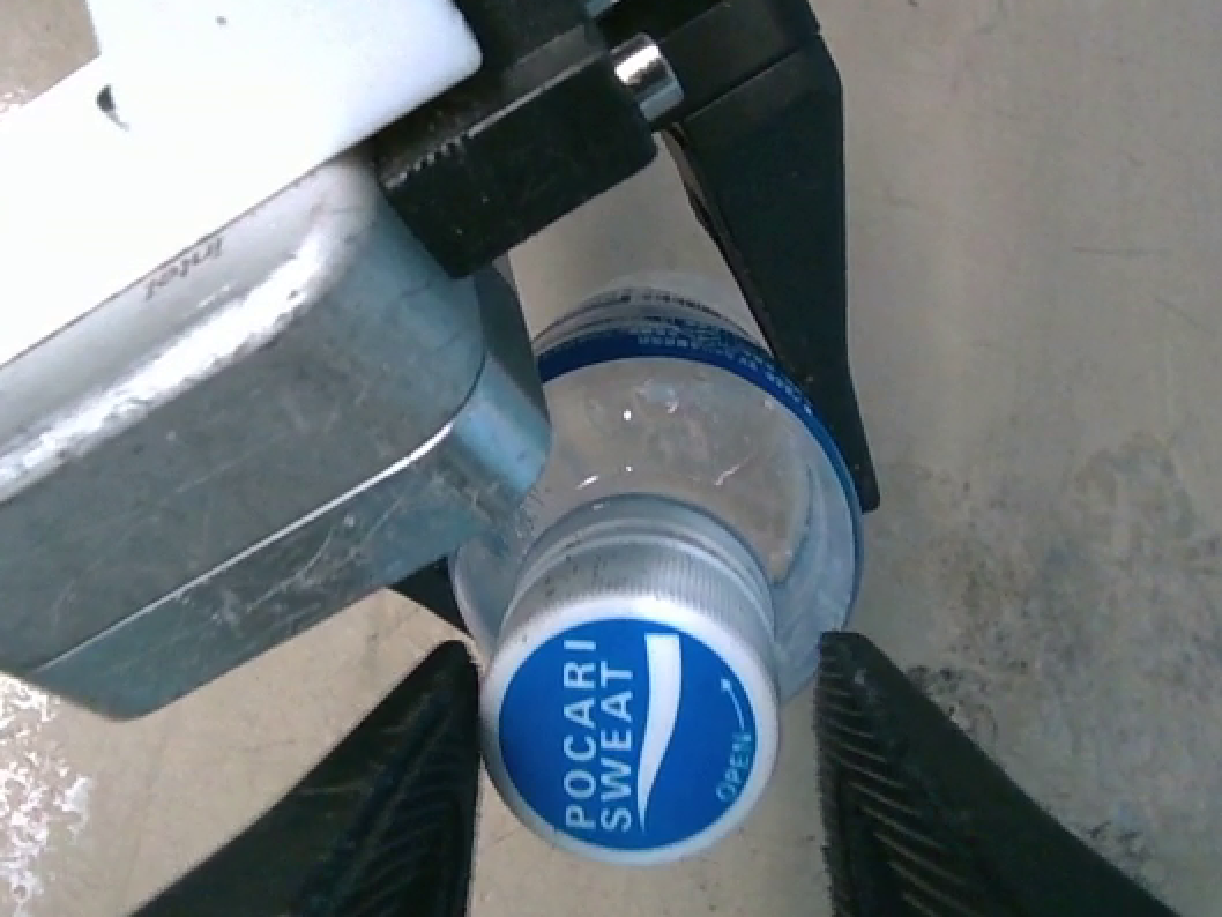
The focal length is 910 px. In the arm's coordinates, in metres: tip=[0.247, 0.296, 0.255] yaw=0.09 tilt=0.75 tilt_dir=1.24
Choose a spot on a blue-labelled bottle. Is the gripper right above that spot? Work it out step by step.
Blue-labelled bottle: at (696, 451)
Spot straight below the gripper: (651, 684)
Gap right in the image ≈ 0.013 m
Gap up in the image ≈ 0.027 m
Image right, in the arm's axes = (cos(yaw), sin(yaw)) = (cos(0.09), sin(0.09)) = (0.996, 0.090)
Image up, in the arm's axes = (-sin(yaw), cos(yaw)) = (-0.090, 0.996)
Move = gap right × image right + gap up × image up = 0.013 × (0.996, 0.090) + 0.027 × (-0.090, 0.996) = (0.011, 0.028) m
New position = tip + move = (0.247, 0.296) + (0.011, 0.028) = (0.258, 0.324) m
Distance to move = √(0.011² + 0.028²) = 0.030 m
Lined up (within 0.02 m)? 0.030 ≥ 0.02, so no
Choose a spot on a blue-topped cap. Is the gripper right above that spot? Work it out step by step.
Blue-topped cap: at (631, 735)
Spot straight below the gripper: (651, 684)
Gap right in the image ≈ -0.005 m
Gap up in the image ≈ -0.004 m
Image right, in the arm's axes = (cos(yaw), sin(yaw)) = (cos(0.09), sin(0.09)) = (0.996, 0.090)
Image up, in the arm's axes = (-sin(yaw), cos(yaw)) = (-0.090, 0.996)
Move = gap right × image right + gap up × image up = -0.005 × (0.996, 0.090) + (-0.004) × (-0.090, 0.996) = (-0.005, -0.004) m
New position = tip + move = (0.247, 0.296) + (-0.005, -0.004) = (0.242, 0.292) m
Distance to move = √((-0.005)² + (-0.004)²) = 0.006 m
Lined up (within 0.02 m)? 0.006 < 0.02, so yes
